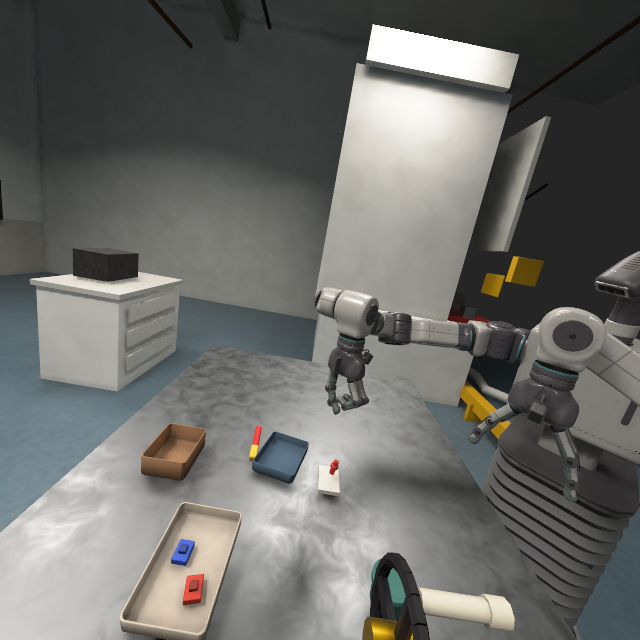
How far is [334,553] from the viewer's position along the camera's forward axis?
0.577 meters

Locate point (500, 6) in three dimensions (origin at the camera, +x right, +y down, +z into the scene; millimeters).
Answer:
(2196, -3815, 3644)

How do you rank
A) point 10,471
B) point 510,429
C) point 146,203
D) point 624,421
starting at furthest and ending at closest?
point 146,203 → point 10,471 → point 510,429 → point 624,421

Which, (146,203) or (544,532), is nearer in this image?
(544,532)

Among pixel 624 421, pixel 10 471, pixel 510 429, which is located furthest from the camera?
pixel 10 471

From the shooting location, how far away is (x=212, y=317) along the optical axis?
4.721 m

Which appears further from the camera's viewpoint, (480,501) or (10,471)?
(10,471)

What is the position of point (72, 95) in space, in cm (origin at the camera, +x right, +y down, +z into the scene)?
(-407.8, -369.9, 493.4)

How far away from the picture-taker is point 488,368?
4727mm

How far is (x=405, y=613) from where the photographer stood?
0.299m

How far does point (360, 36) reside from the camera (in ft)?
15.042

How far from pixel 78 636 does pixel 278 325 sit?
4571mm

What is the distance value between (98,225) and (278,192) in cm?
333.0

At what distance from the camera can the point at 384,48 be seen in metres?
2.504

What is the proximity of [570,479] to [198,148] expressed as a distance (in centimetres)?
612.1

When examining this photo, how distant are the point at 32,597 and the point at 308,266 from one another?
5290mm

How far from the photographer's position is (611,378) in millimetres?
476

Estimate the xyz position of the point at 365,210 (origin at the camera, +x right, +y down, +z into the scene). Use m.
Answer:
(0.438, -1.054, 2.881)

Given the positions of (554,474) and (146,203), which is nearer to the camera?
(554,474)

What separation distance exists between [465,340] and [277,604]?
80.4 cm

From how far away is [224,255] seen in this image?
551.1 cm

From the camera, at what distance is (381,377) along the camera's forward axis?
57.58 inches

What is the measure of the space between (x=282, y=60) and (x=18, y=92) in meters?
4.134
